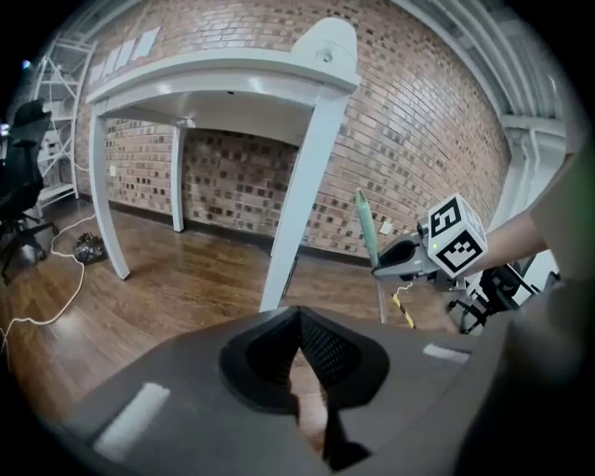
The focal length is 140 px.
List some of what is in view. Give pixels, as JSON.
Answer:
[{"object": "broom handle", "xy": [366, 222]}]

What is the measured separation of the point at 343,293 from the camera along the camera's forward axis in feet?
2.65

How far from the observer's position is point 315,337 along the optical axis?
0.08 m

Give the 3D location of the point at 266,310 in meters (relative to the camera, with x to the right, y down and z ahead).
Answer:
(-0.099, 0.231, 0.413)

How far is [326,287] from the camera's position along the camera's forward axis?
814 mm

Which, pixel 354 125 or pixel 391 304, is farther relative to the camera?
pixel 391 304

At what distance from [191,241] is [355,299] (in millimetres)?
1122

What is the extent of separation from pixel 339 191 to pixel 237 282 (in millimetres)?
801

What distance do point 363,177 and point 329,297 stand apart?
0.78 metres

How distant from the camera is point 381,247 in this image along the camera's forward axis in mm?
1078

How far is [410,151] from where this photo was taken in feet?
2.36

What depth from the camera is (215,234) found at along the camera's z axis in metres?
0.92

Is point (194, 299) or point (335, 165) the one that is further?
point (335, 165)

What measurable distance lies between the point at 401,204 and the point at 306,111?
3.075 feet

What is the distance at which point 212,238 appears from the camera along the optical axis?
35.50 inches

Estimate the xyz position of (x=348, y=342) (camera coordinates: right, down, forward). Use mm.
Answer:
(26, 52, 58)

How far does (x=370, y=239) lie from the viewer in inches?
9.02
